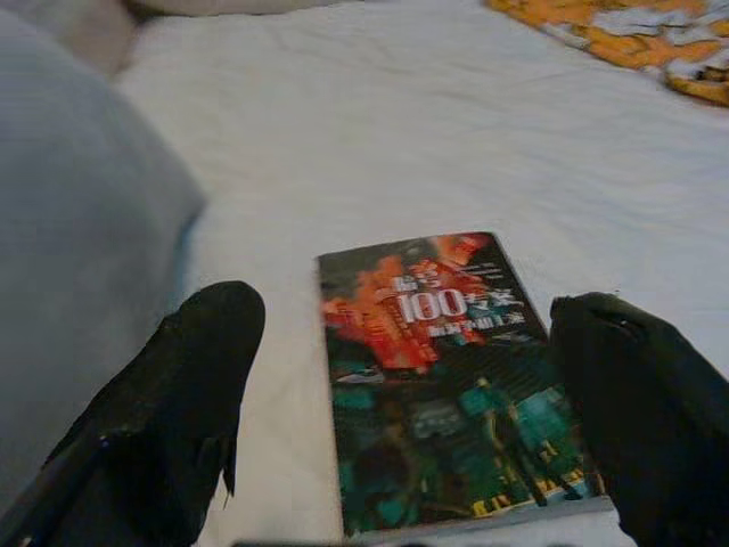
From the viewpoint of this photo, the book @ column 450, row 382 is 27.9 cm away.
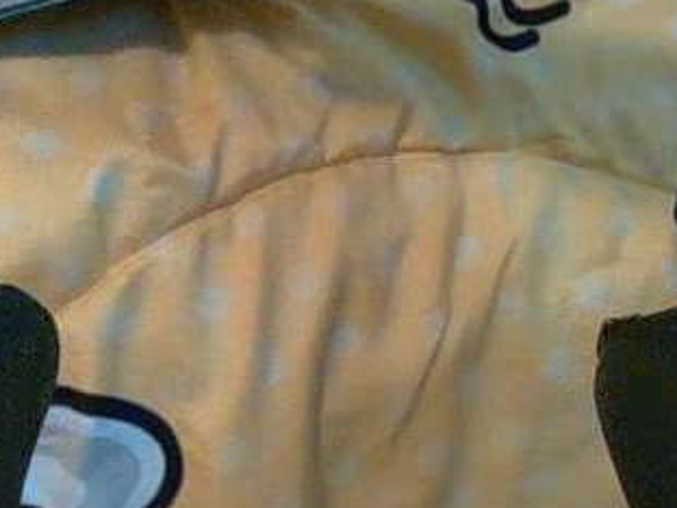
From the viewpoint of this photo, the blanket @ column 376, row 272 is 27.3 cm away.
